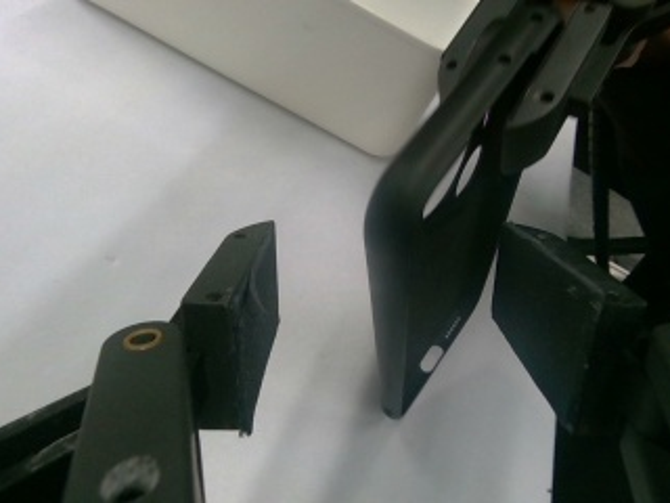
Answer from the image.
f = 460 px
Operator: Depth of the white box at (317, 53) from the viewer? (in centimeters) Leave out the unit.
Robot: 27.5
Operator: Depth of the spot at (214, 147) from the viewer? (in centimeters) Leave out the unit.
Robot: 28.4
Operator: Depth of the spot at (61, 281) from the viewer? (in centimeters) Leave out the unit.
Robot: 21.0
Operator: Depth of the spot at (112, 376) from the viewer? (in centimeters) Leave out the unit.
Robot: 6.1
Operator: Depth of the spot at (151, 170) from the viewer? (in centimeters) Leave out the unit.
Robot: 26.0
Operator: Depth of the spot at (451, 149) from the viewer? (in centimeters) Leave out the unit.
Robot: 10.0
